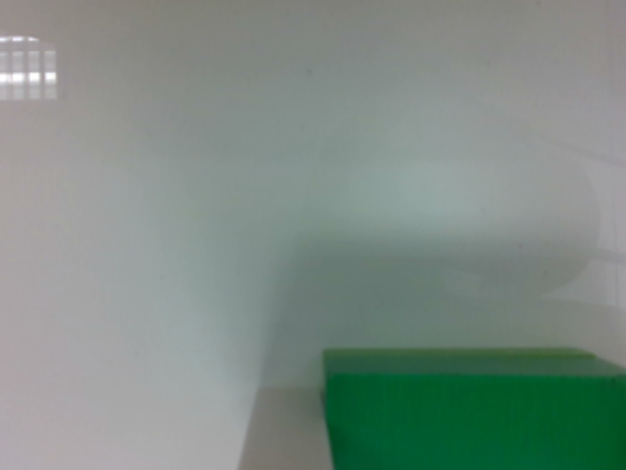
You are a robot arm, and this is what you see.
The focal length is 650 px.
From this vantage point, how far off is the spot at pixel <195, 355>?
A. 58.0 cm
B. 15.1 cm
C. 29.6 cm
B.

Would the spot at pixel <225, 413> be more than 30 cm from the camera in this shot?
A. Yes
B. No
B.

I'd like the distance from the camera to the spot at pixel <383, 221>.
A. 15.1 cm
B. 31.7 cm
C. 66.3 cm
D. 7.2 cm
A.

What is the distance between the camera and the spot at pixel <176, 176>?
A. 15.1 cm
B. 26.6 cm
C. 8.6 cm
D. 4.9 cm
A.

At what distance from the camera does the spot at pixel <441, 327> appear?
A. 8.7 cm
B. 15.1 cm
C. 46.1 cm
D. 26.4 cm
B.

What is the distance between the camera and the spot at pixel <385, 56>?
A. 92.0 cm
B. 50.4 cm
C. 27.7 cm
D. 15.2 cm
D.

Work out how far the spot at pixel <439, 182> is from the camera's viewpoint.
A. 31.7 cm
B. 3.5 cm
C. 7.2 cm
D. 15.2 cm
D.

